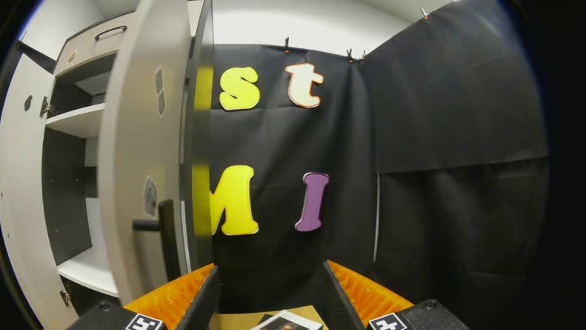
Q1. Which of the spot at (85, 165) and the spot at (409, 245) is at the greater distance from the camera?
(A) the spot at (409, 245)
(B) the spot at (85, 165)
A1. (A) the spot at (409, 245)

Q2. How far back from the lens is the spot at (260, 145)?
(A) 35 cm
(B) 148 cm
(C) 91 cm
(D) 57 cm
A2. (C) 91 cm

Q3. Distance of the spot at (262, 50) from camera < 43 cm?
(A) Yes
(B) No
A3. (B) No

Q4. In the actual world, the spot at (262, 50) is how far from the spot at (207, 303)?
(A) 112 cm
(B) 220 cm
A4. (A) 112 cm

